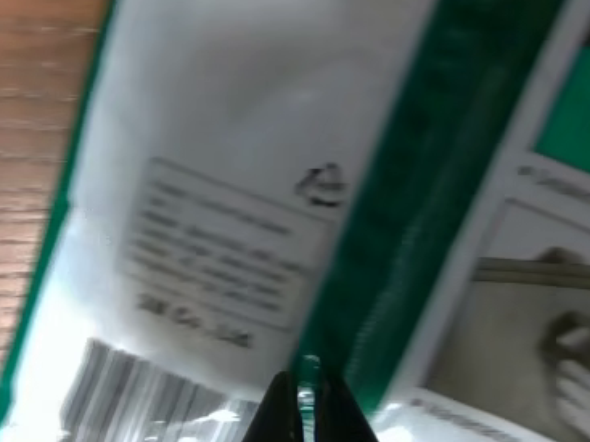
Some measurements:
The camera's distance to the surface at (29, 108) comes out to 10 cm.
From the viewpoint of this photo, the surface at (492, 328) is 10 cm away.
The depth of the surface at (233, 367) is 10 cm.
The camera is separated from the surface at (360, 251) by 10 cm.
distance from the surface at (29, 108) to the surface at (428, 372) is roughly 9 cm
